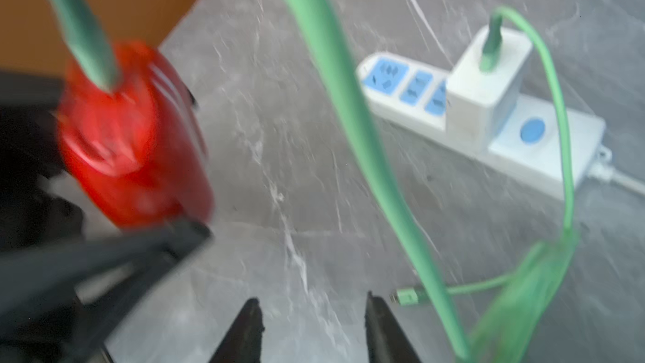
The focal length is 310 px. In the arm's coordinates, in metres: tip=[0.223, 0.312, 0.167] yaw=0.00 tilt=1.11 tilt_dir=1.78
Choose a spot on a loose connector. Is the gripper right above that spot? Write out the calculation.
Loose connector: at (408, 296)
Spot straight below the gripper: (404, 345)
Error right in the image ≈ 0.008 m
Error up in the image ≈ 0.027 m
Image right, in the arm's axes = (cos(yaw), sin(yaw)) = (cos(0.00), sin(0.00)) = (1.000, 0.000)
Image up, in the arm's axes = (-sin(yaw), cos(yaw)) = (0.000, 1.000)
Move = error right × image right + error up × image up = 0.008 × (1.000, 0.000) + 0.027 × (0.000, 1.000) = (0.008, 0.027) m
New position = tip + move = (0.223, 0.312) + (0.008, 0.027) = (0.231, 0.339) m
Distance to move = √(0.008² + 0.027²) = 0.028 m
Lined up (within 0.02 m)? 0.028 ≥ 0.02, so no
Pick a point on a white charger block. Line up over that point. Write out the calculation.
White charger block: at (487, 83)
Spot straight below the gripper: (404, 345)
Error right in the image ≈ 0.083 m
Error up in the image ≈ 0.118 m
Image right, in the arm's axes = (cos(yaw), sin(yaw)) = (cos(0.00), sin(0.00)) = (1.000, 0.000)
Image up, in the arm's axes = (-sin(yaw), cos(yaw)) = (0.000, 1.000)
Move = error right × image right + error up × image up = 0.083 × (1.000, 0.000) + 0.118 × (0.000, 1.000) = (0.083, 0.118) m
New position = tip + move = (0.223, 0.312) + (0.083, 0.118) = (0.306, 0.430) m
Distance to move = √(0.083² + 0.118²) = 0.144 m
Lined up to begin with (within 0.02 m)? 0.144 ≥ 0.02, so no
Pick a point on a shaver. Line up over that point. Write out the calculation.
Shaver: at (134, 146)
Spot straight below the gripper: (404, 345)
Error right in the image ≈ -0.029 m
Error up in the image ≈ 0.032 m
Image right, in the arm's axes = (cos(yaw), sin(yaw)) = (cos(0.00), sin(0.00)) = (1.000, 0.000)
Image up, in the arm's axes = (-sin(yaw), cos(yaw)) = (0.000, 1.000)
Move = error right × image right + error up × image up = -0.029 × (1.000, 0.000) + 0.032 × (0.000, 1.000) = (-0.029, 0.032) m
New position = tip + move = (0.223, 0.312) + (-0.029, 0.032) = (0.194, 0.344) m
Distance to move = √((-0.029)² + 0.032²) = 0.043 m
Lined up to begin with (within 0.02 m)? 0.043 ≥ 0.02, so no
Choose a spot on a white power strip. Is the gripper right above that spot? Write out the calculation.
White power strip: at (408, 88)
Spot straight below the gripper: (404, 345)
Error right in the image ≈ 0.037 m
Error up in the image ≈ 0.176 m
Image right, in the arm's axes = (cos(yaw), sin(yaw)) = (cos(0.00), sin(0.00)) = (1.000, 0.000)
Image up, in the arm's axes = (-sin(yaw), cos(yaw)) = (0.000, 1.000)
Move = error right × image right + error up × image up = 0.037 × (1.000, 0.000) + 0.176 × (0.000, 1.000) = (0.037, 0.176) m
New position = tip + move = (0.223, 0.312) + (0.037, 0.176) = (0.260, 0.488) m
Distance to move = √(0.037² + 0.176²) = 0.180 m
Lined up (within 0.02 m)? 0.180 ≥ 0.02, so no
